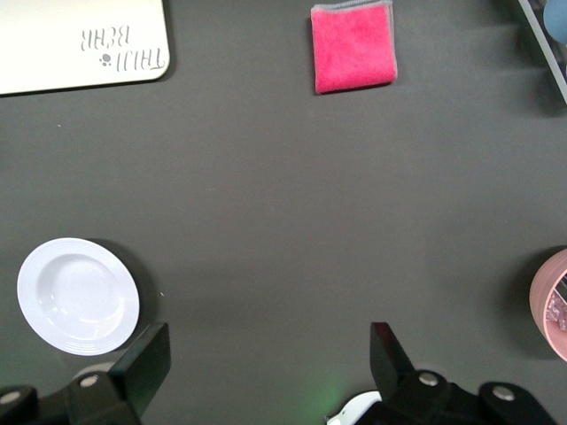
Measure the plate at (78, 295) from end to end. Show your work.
Physical size: about 22.4 cm
Opposite edges: (33, 251), (124, 342)
Apparent size = sqrt((124 - 33)^2 + (342 - 251)^2) = 129 px
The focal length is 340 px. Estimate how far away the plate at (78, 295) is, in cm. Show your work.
Depth = focal length * physical size / apparent size = 340 * 22.4 / 129 = 59.0 cm
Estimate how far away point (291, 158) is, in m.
0.56
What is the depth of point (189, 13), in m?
0.52
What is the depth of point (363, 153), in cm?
54.6
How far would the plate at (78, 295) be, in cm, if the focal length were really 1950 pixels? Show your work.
Depth = focal length * physical size / apparent size = 1950 * 22.4 / 129 = 338.6 cm
